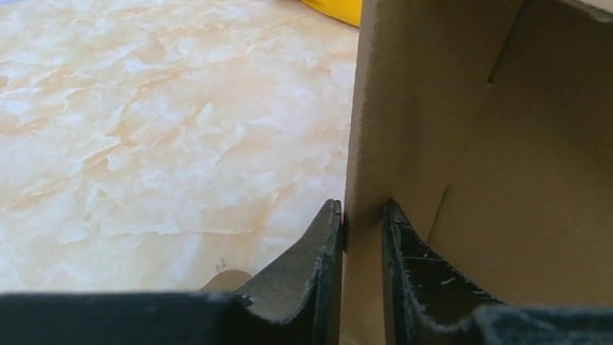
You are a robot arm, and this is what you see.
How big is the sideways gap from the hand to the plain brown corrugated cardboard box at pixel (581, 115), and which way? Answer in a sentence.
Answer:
I need to move sideways to line up with the plain brown corrugated cardboard box at pixel (581, 115), and the move is 73 millimetres to the right.
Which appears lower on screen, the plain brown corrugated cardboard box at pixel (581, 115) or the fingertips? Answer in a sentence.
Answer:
In the 2D image, the fingertips appear lower than the plain brown corrugated cardboard box at pixel (581, 115).
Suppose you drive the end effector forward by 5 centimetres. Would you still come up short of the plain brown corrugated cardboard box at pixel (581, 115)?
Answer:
no
